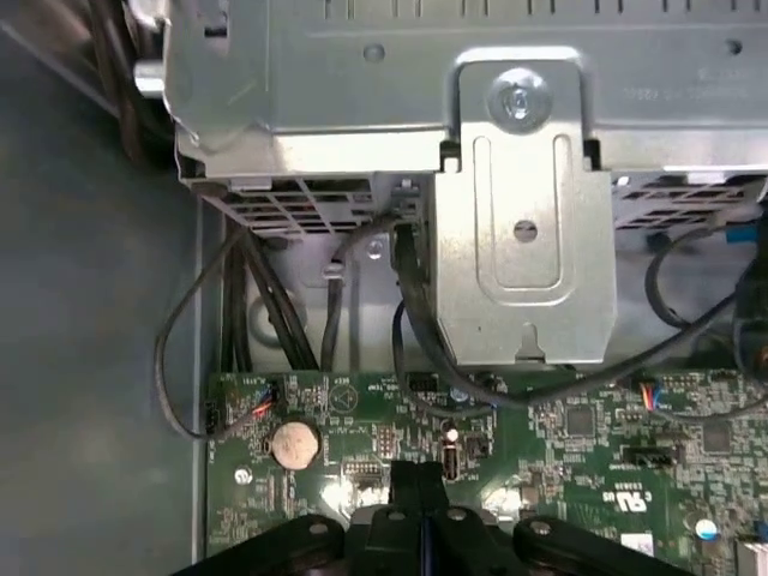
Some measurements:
Question: In this picture, how far from the camera is the silver drive cage at (516,240)? Round it.
Answer: 0.13 m

Question: dist the silver drive cage at (516,240) to the round coin battery at (294,445)? Round it.
Answer: 0.13 m

Question: What would you say the width of the round coin battery at (294,445) is? Round it.
Answer: 0.02 m

Question: Compute the depth of the round coin battery at (294,445) in camera coordinates. Round it.
Answer: 0.20 m

